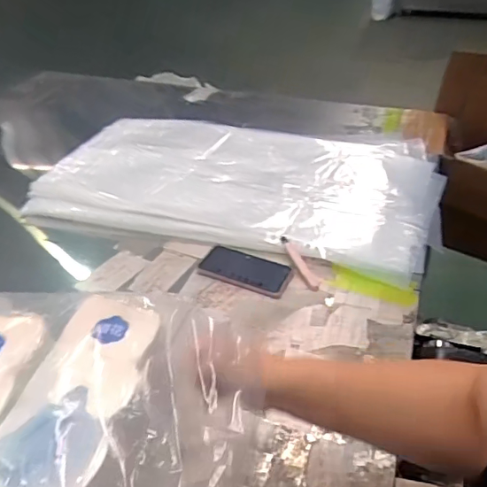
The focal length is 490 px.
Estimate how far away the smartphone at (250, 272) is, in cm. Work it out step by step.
Edges: (203, 258), (288, 284)
Physical span across the view ~ 16.4 cm
Span in pixels = sqrt((288 - 203)**2 + (284 - 258)**2) = 89 px
Distance = focal length * physical span / span in pixels = 490 * 16.4 / 89 = 90.3 cm
